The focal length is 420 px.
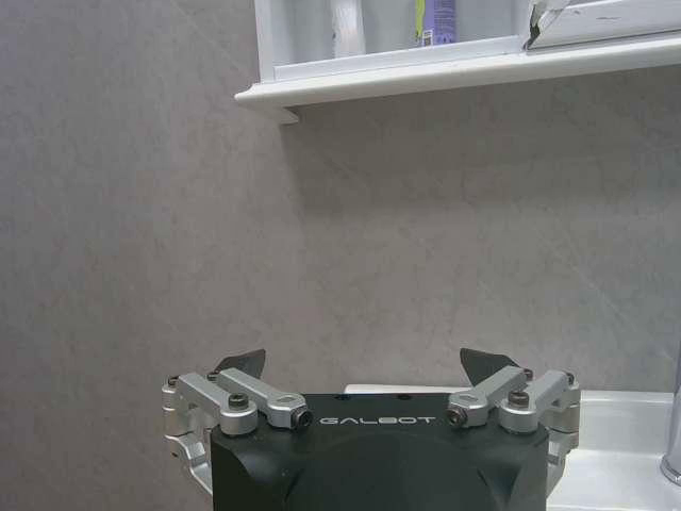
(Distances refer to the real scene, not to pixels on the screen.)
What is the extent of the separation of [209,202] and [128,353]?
29.0 cm

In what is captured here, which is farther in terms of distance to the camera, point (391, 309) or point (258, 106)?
point (391, 309)

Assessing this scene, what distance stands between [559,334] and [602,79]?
30.8cm

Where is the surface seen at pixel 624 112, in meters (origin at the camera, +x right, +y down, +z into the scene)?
(0.325, -0.171, 0.479)

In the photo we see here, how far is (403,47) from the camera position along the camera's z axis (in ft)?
1.690

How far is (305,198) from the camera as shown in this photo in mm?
574

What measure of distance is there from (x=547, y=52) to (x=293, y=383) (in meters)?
0.516

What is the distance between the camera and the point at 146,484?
27.95 inches

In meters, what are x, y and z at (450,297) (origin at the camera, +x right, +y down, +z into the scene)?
(0.143, 0.048, 0.552)

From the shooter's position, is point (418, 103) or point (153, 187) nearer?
point (418, 103)

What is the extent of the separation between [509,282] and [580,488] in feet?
0.792

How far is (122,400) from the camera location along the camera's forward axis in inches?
27.33

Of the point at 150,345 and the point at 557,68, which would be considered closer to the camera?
the point at 557,68

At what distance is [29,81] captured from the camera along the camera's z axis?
25.40 inches

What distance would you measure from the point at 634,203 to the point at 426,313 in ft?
0.917

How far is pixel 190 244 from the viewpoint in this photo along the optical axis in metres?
0.623

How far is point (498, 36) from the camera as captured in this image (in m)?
0.492

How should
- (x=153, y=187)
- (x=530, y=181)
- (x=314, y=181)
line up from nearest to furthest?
(x=530, y=181), (x=314, y=181), (x=153, y=187)

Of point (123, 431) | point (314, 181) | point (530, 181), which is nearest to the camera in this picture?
point (530, 181)

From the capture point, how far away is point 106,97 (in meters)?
0.620

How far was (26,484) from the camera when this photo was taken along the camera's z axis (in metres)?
0.772

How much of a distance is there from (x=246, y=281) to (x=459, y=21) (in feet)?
1.435

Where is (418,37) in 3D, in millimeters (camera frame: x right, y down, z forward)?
(85, -247, 462)
